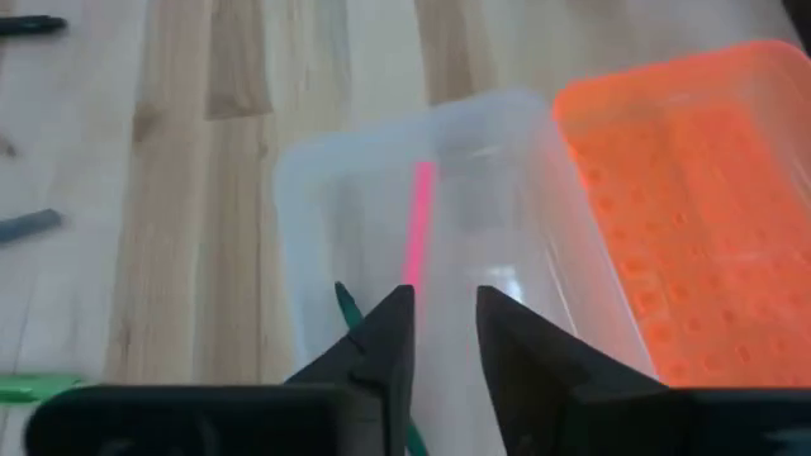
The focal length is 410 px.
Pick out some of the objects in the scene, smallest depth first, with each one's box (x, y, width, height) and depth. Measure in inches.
bright green pen: [0, 374, 90, 33], 7.5 in
orange plastic basket: [555, 42, 256, 344], 8.6 in
clear plastic container: [272, 92, 381, 364], 8.6 in
black pen: [0, 15, 67, 22], 10.2 in

